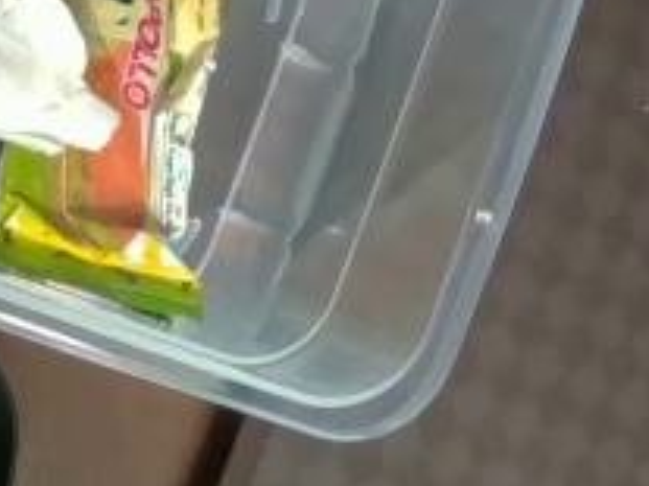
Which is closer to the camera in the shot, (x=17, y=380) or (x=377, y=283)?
(x=377, y=283)

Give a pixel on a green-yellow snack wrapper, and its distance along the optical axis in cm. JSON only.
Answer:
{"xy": [133, 14], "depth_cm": 22.9}

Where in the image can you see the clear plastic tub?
(528, 123)

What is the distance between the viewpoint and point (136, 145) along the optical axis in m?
0.234

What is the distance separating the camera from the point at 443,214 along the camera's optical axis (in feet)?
0.613

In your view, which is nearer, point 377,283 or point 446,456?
point 377,283

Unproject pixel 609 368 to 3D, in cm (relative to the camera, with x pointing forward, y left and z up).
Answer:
(32.0, -8.2, -3.8)

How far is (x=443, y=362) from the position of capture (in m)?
0.177

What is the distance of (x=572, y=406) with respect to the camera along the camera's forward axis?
0.314m

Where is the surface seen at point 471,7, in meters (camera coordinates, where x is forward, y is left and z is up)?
(0.205, -0.027, 0.045)

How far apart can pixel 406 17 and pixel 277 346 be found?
3.54 inches

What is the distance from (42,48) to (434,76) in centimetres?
7.7

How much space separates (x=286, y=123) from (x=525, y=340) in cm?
9.6

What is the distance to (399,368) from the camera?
0.174 m

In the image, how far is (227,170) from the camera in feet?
0.866

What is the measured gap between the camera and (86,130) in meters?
0.207

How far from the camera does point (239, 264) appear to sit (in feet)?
0.873
